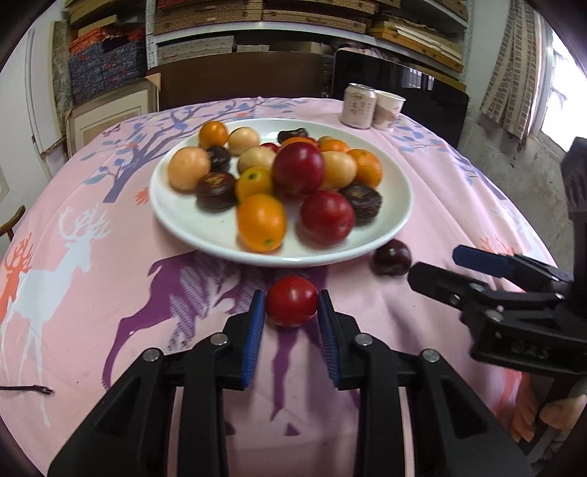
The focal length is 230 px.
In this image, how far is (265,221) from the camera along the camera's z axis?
0.142m

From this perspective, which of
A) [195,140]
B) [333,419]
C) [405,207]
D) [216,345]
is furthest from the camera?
[195,140]

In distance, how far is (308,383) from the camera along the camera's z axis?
11.1cm

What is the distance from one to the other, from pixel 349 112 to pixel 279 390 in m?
0.456

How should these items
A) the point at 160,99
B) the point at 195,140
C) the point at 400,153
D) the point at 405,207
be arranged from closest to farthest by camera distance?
the point at 405,207 → the point at 195,140 → the point at 400,153 → the point at 160,99

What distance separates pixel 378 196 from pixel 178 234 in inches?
6.21

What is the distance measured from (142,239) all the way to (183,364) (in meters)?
0.146

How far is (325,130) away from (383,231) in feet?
0.643

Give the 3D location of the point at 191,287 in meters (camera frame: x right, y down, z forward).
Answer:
(-0.070, 0.033, 0.148)

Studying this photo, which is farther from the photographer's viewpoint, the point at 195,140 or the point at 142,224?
the point at 195,140

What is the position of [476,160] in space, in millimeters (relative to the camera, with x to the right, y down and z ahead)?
(1295, -566, 1095)

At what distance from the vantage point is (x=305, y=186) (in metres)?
0.155

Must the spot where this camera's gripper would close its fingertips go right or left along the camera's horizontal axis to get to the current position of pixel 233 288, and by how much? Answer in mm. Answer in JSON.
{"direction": "left", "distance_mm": 39}

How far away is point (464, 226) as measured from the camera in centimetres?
21.1

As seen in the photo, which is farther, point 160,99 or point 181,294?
point 160,99

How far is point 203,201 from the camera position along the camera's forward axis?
0.179 meters

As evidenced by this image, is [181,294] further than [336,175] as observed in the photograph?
No

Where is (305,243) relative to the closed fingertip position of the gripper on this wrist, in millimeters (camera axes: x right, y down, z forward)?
(11, -34, 39)

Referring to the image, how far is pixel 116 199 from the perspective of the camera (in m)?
0.207

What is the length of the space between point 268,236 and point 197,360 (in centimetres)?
9.1

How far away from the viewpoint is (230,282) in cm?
15.3

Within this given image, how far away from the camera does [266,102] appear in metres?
0.471

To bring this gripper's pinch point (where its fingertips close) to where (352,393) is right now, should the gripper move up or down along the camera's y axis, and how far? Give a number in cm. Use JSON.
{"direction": "down", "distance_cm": 5.4}

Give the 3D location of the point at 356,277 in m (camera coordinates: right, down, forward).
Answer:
(0.049, 0.027, 0.164)

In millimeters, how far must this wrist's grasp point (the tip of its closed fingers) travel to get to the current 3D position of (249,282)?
38

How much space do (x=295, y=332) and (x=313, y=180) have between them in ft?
0.337

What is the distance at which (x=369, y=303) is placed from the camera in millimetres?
149
